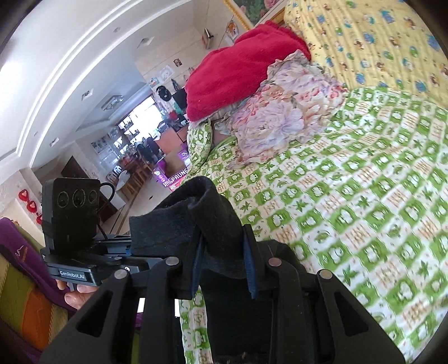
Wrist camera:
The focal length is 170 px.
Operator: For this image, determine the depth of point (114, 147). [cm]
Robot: From the viewpoint of this photo, point (114, 147) is 443.7 cm away.
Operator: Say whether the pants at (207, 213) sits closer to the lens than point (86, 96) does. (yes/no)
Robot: yes
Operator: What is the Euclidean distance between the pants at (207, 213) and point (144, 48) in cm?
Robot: The estimated distance from point (144, 48) to the pants at (207, 213) is 303.1 cm.
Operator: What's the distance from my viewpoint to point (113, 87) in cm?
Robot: Relative to the camera, point (113, 87) sits at a depth of 245.2 cm.
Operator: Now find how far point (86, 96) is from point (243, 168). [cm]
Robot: A string stretched from point (243, 168) to point (86, 96) would measure 294.3 cm.
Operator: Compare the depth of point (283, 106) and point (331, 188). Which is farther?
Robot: In this photo, of point (283, 106) and point (331, 188), the more distant one is point (283, 106).
